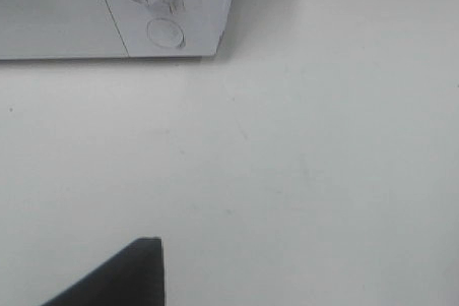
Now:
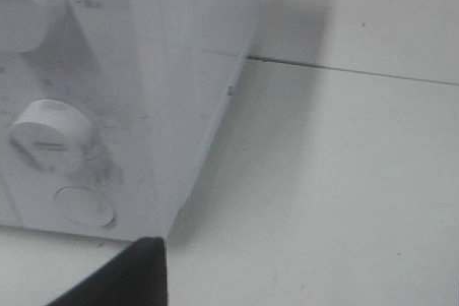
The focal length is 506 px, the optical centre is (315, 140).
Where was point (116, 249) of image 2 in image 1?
[186, 65]
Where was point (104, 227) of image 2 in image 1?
[178, 47]
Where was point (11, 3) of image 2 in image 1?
out of view
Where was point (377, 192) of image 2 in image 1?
[347, 15]
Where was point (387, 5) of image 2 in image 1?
out of view
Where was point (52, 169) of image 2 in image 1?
[146, 0]
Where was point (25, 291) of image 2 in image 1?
[140, 91]
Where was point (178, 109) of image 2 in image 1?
out of view
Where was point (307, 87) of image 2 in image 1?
out of view
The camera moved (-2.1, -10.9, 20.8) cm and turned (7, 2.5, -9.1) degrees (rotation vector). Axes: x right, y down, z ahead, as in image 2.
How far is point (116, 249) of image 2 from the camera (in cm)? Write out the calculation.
In image 1: (186, 65)
Lens distortion: small
Corrected for the turn = (186, 65) rotated by (-7, -2.5, 9.1) degrees = (173, 106)
Disparity in y = 106 - 249 = -143 px
Pixels from centre = 106 - 140 = -34 px
Depth = (focal length * move down - pixels from centre * move ahead) / disparity = (506 * (-10.9) - (-34) * 20.8) / (-143) = (-5515.4 - (-707.2)) / (-143) = -4808.2 / (-143) = 33.6 cm
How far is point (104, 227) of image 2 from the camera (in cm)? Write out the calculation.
In image 1: (178, 47)
Lens distortion: small
Corrected for the turn = (178, 47) rotated by (-7, -2.5, 9.1) degrees = (168, 87)
Disparity in y = 87 - 227 = -140 px
Pixels from centre = 87 - 140 = -53 px
Depth = (focal length * move down - pixels from centre * move ahead) / disparity = (506 * (-10.9) - (-53) * 20.8) / (-140) = (-5515.4 - (-1102.4)) / (-140) = -4413 / (-140) = 31.5 cm
